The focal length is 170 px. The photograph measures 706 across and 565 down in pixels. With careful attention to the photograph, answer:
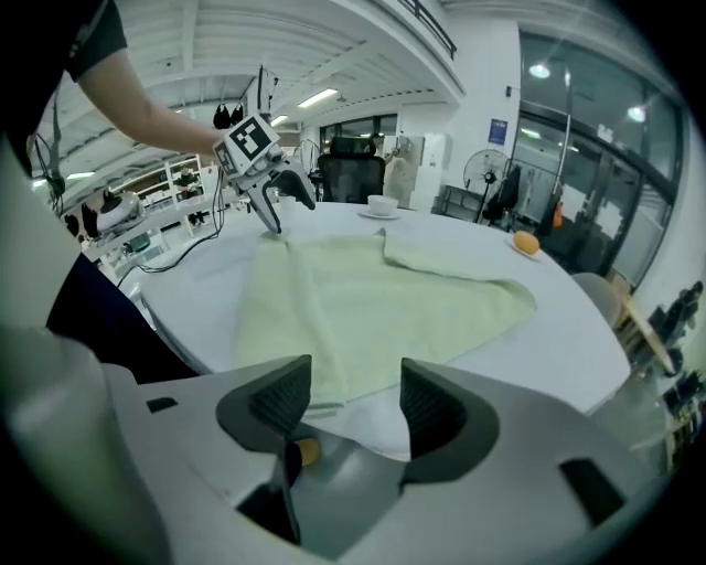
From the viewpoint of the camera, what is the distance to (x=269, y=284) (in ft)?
0.755

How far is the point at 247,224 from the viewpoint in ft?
1.452

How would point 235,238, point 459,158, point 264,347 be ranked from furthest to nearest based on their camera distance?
point 459,158, point 235,238, point 264,347

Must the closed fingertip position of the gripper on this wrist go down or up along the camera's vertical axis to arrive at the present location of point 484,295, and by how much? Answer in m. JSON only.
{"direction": "up", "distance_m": 0.027}

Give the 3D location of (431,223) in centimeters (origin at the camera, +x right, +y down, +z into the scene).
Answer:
(24.9, -18.4, 50.3)

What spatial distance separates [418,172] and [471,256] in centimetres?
316.2

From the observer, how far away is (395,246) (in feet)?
1.100

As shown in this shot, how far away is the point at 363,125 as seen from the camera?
3.467 m

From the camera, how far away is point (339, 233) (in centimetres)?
38.9

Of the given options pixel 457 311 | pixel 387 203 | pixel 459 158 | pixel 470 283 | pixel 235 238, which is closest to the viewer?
pixel 457 311

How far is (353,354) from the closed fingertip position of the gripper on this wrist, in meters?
0.051

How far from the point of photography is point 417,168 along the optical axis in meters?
2.656

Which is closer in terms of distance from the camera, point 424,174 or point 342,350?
point 342,350

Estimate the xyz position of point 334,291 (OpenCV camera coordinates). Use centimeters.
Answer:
(-2.9, 1.7, 22.3)

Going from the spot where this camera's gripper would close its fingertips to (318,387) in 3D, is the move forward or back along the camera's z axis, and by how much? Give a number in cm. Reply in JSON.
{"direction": "forward", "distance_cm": 2.4}

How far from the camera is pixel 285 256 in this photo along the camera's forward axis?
0.946ft

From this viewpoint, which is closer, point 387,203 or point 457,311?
point 457,311

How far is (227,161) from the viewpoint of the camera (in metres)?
0.181

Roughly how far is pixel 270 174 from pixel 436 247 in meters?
0.373

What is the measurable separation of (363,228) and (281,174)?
0.232 m

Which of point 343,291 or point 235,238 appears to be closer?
point 343,291

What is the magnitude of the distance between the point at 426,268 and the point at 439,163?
3.190 metres

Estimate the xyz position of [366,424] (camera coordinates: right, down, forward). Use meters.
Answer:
(0.009, 0.115, 0.108)

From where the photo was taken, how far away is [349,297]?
0.216 m

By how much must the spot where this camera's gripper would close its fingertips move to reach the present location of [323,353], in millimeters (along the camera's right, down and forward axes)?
(-24, 19, 46)

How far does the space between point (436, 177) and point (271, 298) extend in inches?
130.40

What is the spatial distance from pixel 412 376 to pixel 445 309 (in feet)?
0.515
